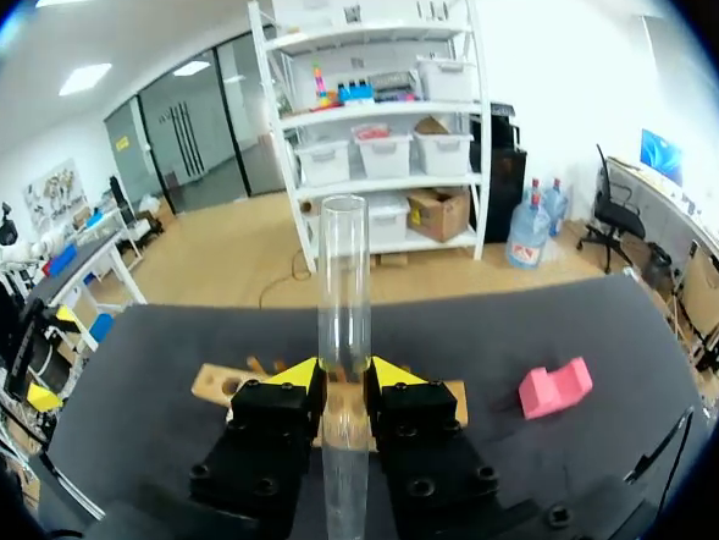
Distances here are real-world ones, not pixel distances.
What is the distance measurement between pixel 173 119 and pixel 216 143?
866mm

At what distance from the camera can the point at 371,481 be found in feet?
0.60

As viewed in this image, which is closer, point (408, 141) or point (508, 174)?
point (408, 141)

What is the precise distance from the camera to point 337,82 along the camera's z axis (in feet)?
4.60

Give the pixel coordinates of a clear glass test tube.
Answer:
(344, 275)

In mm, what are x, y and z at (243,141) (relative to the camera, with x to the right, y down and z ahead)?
(-1489, -1663, 2795)

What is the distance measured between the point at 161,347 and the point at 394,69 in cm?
188.2

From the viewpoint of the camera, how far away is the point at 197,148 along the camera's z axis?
278.7 cm

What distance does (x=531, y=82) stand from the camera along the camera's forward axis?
119.2 centimetres

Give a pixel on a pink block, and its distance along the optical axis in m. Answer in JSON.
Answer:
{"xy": [556, 387], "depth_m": 0.195}

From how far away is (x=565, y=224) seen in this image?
1810mm

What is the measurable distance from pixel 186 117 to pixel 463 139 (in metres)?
3.49

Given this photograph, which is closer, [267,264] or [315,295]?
[315,295]

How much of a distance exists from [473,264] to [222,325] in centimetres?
156.9

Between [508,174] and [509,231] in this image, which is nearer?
[508,174]

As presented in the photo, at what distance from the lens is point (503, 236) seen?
1.69m

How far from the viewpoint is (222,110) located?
98.23 inches

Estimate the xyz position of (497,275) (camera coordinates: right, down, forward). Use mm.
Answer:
(877, 37, 1480)

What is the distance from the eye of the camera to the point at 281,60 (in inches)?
46.99
